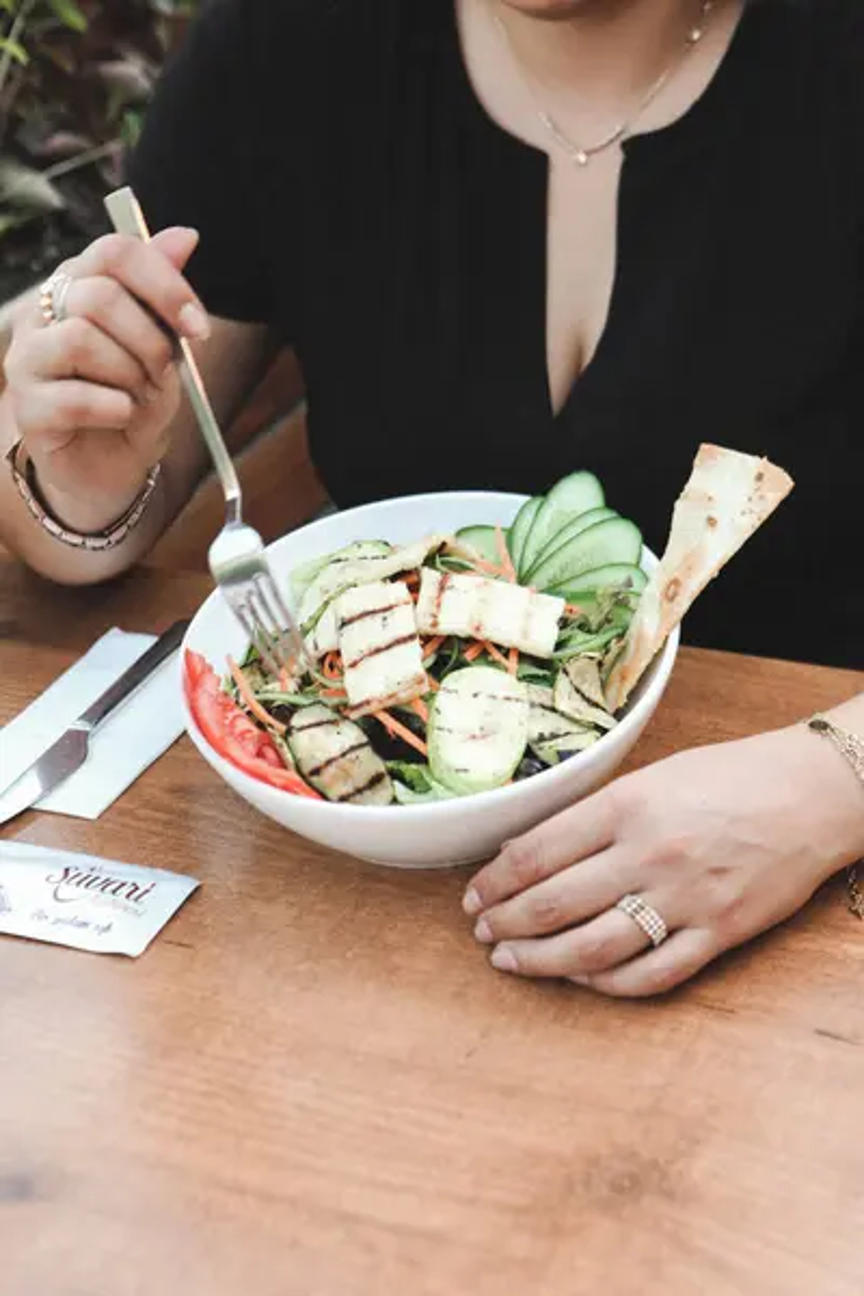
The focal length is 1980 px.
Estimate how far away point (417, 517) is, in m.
0.963
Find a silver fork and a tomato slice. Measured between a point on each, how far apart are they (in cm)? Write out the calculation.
Silver fork: at (236, 534), depth ≈ 87.1 cm
Tomato slice: at (236, 731), depth ≈ 81.5 cm
Offset in the image plane ≈ 8.4 cm
Depth offset = 87.1 − 81.5 = 5.6 cm
Total distance = √(offset in the image plane² + depth offset²) = √(8.4² + 5.6²) = 10.1 cm
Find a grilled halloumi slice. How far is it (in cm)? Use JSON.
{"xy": [489, 612], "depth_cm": 81.8}
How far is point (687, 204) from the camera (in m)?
0.995
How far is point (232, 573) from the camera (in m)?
0.858
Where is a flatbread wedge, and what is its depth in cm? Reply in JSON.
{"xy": [696, 551], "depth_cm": 82.3}
